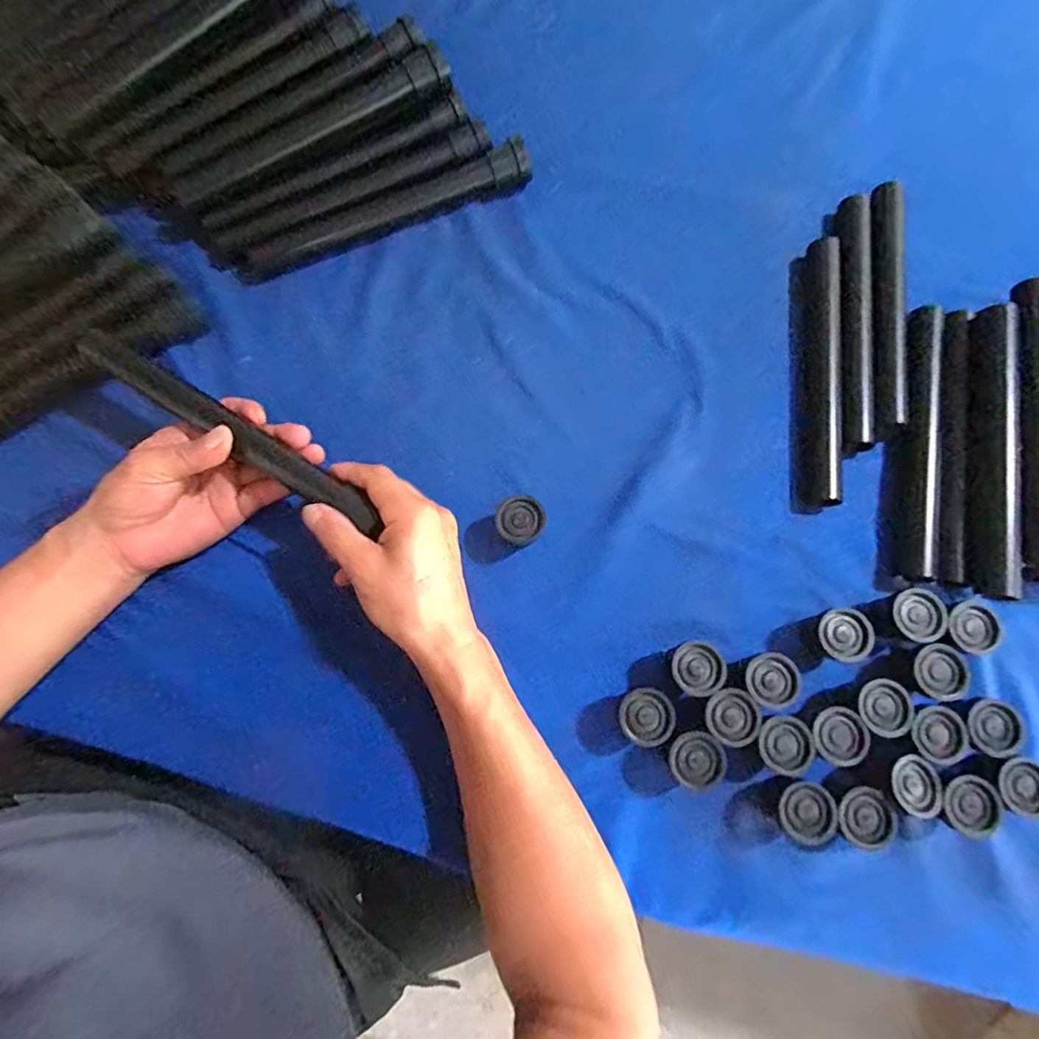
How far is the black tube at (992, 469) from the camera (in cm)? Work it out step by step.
Edge pixels: (992, 305), (996, 599)
Physical size ~ 21.6 cm
Apparent size = sqrt((996 - 992)**2 + (599 - 305)**2) = 294 px
Focal length ~ 530 px
Distance = focal length * physical size / apparent size = 530 * 21.6 / 294 = 38.9 cm
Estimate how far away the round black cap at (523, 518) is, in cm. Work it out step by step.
Edge pixels: (521, 494), (521, 548)
Physical size ~ 4.0 cm
Apparent size = 548 - 494 = 54 px
Distance = focal length * physical size / apparent size = 530 * 4.0 / 54 = 39.3 cm
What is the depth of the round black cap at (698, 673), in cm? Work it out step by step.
Edge pixels: (670, 670), (727, 670)
Physical size ~ 3.9 cm
Apparent size = 727 - 670 = 57 px
Distance = focal length * physical size / apparent size = 530 * 3.9 / 57 = 36.3 cm
